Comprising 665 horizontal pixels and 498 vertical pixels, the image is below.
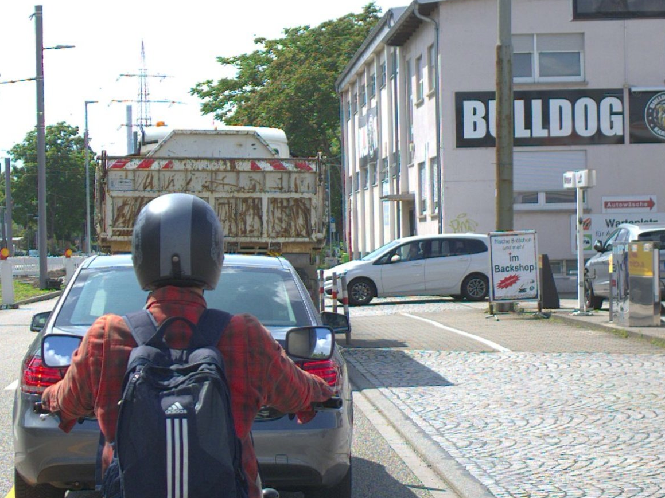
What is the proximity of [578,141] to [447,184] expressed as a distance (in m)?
4.47

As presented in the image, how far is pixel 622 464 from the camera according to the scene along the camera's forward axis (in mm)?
13140

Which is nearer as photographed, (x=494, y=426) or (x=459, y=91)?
(x=494, y=426)

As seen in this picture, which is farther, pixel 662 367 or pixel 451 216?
pixel 451 216

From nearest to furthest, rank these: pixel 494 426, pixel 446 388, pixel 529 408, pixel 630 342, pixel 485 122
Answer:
pixel 494 426
pixel 529 408
pixel 446 388
pixel 630 342
pixel 485 122

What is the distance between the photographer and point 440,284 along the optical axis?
4646 cm

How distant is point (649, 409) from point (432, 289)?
2964 cm

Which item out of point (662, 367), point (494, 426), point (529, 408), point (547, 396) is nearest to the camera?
point (494, 426)

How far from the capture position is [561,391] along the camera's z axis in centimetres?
1927

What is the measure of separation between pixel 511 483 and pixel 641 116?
1523 inches

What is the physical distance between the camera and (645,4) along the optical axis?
1011 inches

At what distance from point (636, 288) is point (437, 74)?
22226mm

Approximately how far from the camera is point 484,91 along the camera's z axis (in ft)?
163

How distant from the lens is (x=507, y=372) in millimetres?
21837

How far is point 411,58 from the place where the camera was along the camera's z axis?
210 feet

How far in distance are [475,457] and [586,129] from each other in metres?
36.8

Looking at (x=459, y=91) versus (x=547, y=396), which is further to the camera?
(x=459, y=91)

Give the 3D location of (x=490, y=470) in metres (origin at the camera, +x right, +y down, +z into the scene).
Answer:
(1.05, 1.47, 13.15)

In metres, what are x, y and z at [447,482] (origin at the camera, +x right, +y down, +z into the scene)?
(0.75, 1.51, 12.81)

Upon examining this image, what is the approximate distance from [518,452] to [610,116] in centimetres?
3664

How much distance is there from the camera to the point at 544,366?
22.4 meters

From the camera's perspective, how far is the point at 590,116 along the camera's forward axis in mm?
49923

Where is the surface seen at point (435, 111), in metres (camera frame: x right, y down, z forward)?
(2.90, -3.86, 55.74)
